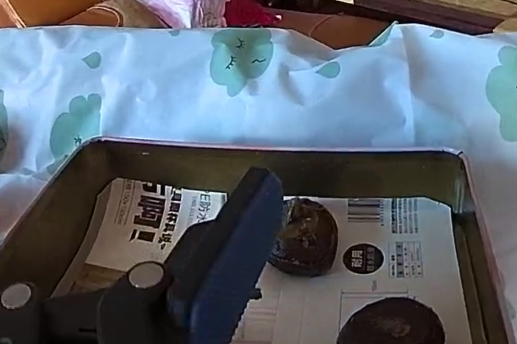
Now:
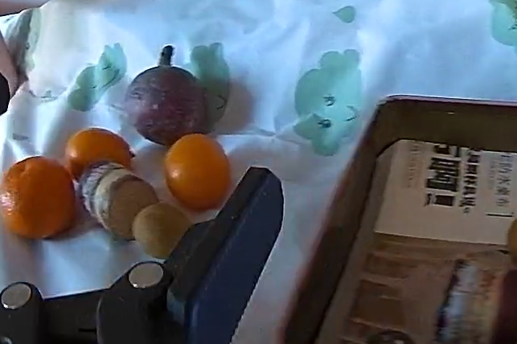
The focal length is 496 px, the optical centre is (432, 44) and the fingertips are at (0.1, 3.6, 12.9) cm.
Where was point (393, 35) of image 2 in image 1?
[125, 80]
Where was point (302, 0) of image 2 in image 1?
[62, 48]
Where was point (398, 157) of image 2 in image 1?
[114, 194]
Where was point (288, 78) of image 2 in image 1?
[46, 121]
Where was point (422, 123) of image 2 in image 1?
[128, 163]
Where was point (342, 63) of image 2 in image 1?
[87, 107]
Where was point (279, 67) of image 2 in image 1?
[40, 112]
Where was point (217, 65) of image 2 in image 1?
out of view
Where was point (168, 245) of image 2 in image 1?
out of view
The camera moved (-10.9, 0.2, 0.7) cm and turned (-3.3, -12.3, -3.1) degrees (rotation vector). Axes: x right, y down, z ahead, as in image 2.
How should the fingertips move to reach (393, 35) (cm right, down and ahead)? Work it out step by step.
Match in image 1: (125, 80)
Lens distortion: too large to triangulate
Depth ≈ 30.0 cm
Right of the camera = (x - centre x) · depth / focal length = (393 - 432) · 30.0 / 496 = -2.4 cm
Down from the camera = (y - centre y) · depth / focal length = (35 - 44) · 30.0 / 496 = -0.5 cm
Offset = (right, down, depth) - fingertips = (-2.4, -0.5, 30.0) - (0.1, 3.6, 12.9) = (-2.5, -4.1, 17.1) cm
Between the fingers? no
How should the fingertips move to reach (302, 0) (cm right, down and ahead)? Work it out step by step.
Match in image 1: (62, 48)
Lens distortion: too large to triangulate
Depth ≈ 31.8 cm
Right of the camera ≈ -8.5 cm
Down from the camera ≈ -2.9 cm
Offset = (right, down, depth) - fingertips = (-8.5, -2.9, 31.8) - (0.1, 3.6, 12.9) = (-8.6, -6.5, 18.9) cm
Between the fingers? no
